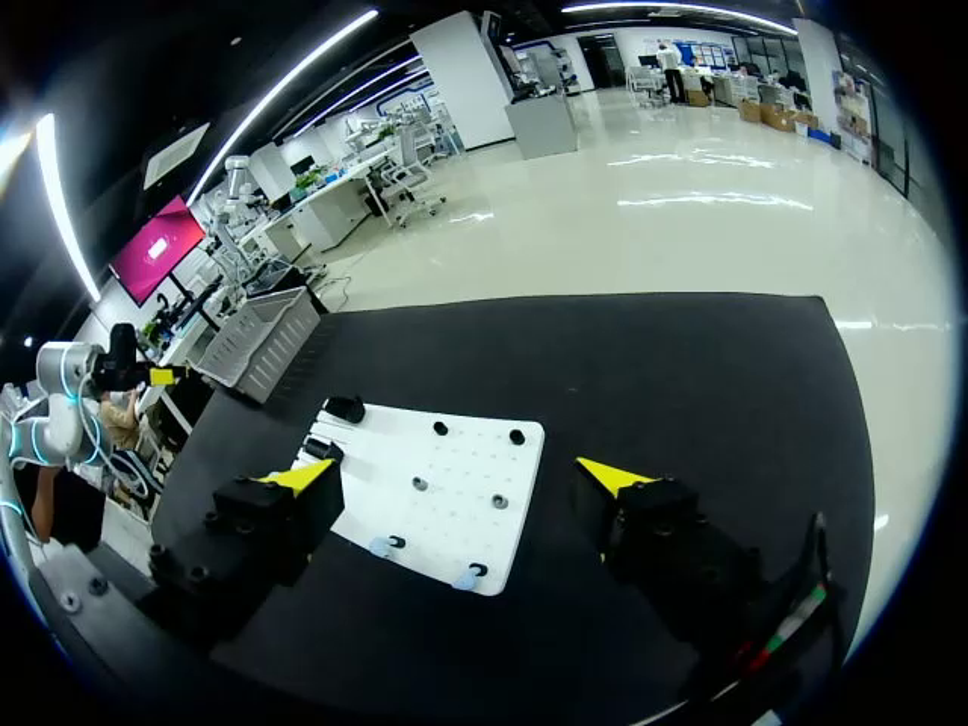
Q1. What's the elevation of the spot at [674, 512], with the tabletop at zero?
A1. ~0.179 m.

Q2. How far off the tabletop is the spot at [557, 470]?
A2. ~0.000 m.

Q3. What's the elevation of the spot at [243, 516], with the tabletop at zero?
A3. ~0.216 m.

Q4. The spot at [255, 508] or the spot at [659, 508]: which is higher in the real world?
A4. The spot at [255, 508].

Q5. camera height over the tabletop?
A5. ~0.260 m.

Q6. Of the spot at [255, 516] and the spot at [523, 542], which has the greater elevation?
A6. The spot at [255, 516].

